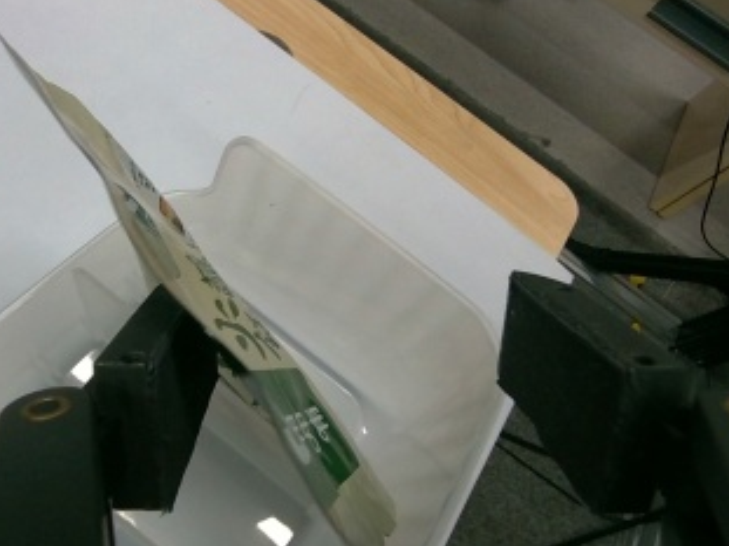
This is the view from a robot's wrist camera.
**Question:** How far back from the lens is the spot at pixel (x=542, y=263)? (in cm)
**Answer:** 32.4 cm.

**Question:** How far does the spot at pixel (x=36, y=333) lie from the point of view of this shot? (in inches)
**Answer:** 6.8 in or so.

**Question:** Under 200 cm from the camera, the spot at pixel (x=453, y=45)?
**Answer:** yes

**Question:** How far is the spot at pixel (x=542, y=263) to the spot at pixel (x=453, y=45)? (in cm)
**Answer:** Roughly 128.3 cm in a straight line.

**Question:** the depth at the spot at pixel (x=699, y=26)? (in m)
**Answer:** Roughly 1.095 m.

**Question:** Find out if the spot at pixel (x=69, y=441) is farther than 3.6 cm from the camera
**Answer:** yes

